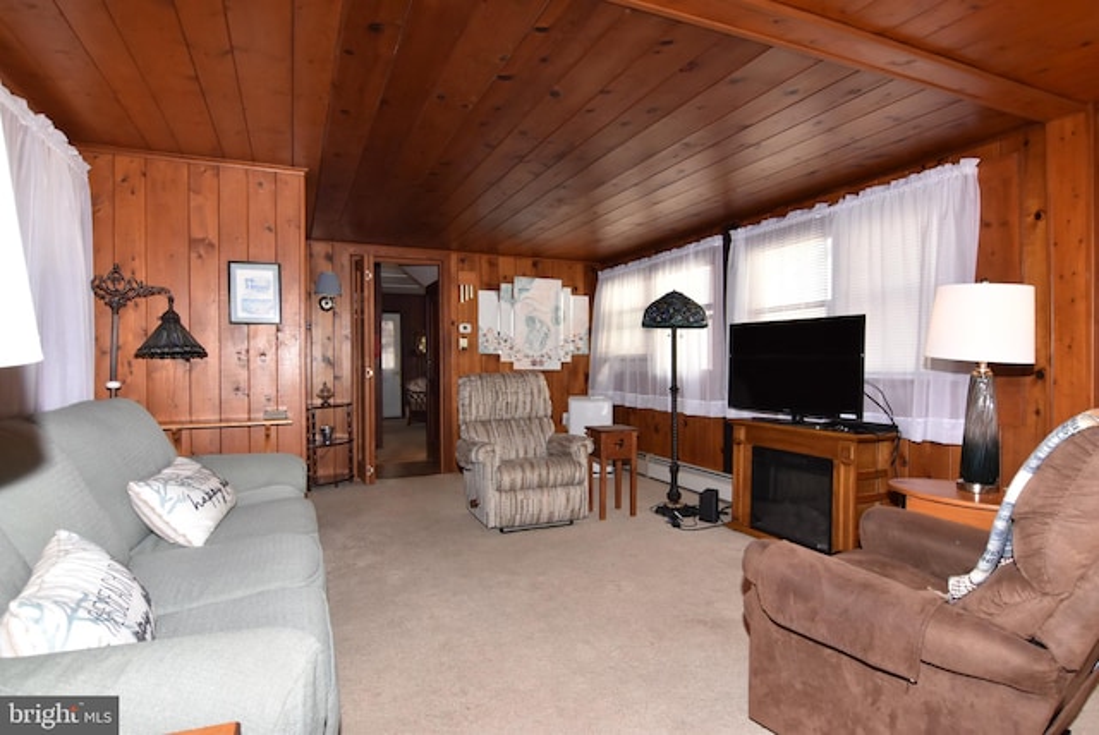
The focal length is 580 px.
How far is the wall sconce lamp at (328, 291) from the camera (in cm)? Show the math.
Edges: (328, 270), (328, 312)
Actual size ≈ 36.3 cm
Apparent size = 312 - 270 = 42 px
Distance from the camera = focal length * actual size / apparent size = 580 * 36.3 / 42 = 501.3 cm
